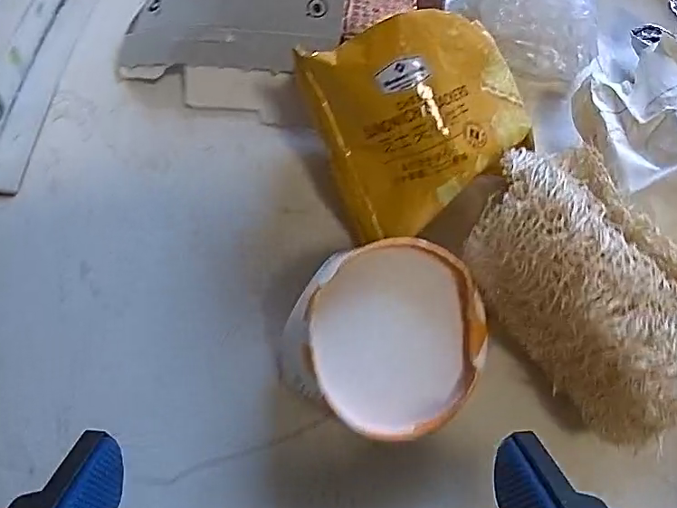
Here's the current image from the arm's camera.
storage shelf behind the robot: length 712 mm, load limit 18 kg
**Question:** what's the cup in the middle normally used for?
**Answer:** It's used for holding drinks.

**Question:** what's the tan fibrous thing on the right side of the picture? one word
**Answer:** Loofah

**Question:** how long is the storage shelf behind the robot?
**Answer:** 712 mm

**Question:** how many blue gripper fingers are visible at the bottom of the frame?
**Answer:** There are two blue gripper fingers.

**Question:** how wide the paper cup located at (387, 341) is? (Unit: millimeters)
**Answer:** 52 millimetres.

